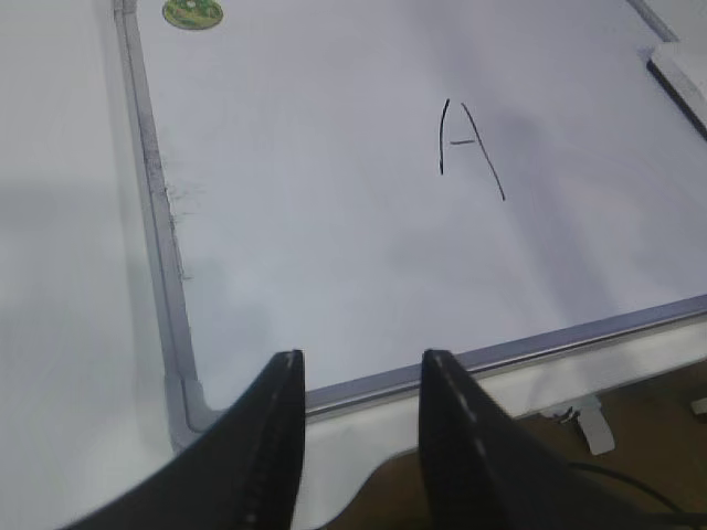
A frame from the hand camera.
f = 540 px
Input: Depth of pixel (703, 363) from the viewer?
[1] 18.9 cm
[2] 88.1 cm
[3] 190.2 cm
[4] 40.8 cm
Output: [4]
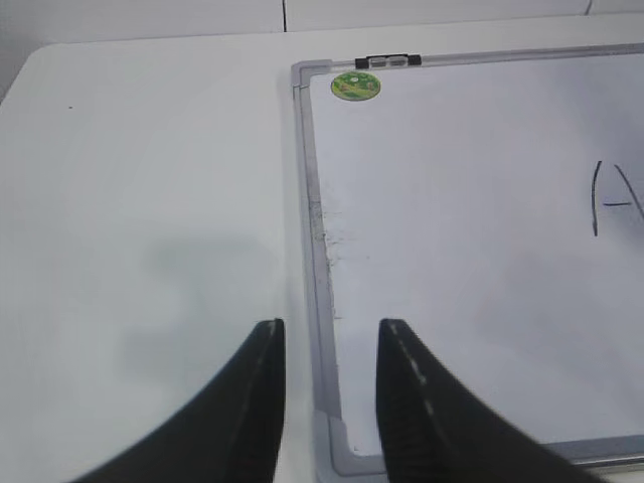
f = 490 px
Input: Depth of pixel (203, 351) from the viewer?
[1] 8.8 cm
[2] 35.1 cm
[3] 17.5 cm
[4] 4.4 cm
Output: [2]
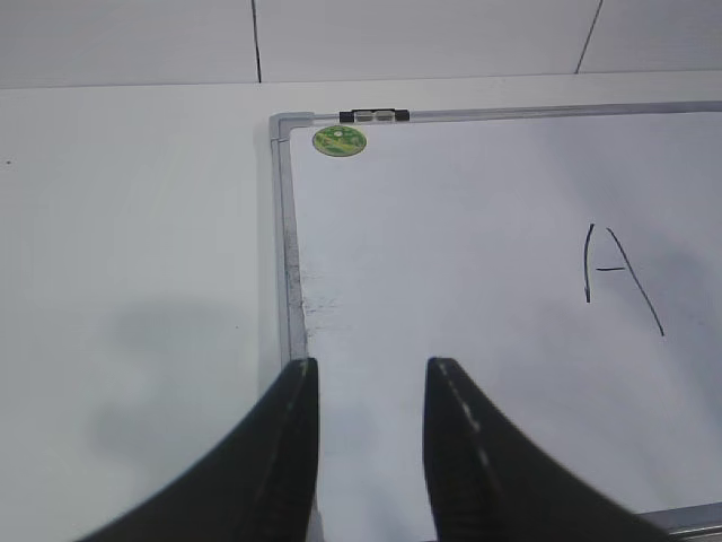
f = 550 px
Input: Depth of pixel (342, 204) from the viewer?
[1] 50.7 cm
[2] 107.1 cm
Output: [1]
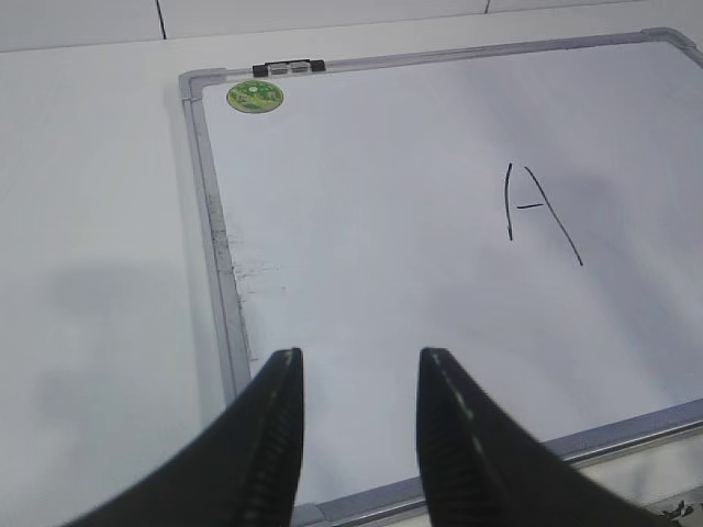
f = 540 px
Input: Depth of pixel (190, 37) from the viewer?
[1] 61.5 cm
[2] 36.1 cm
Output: [1]
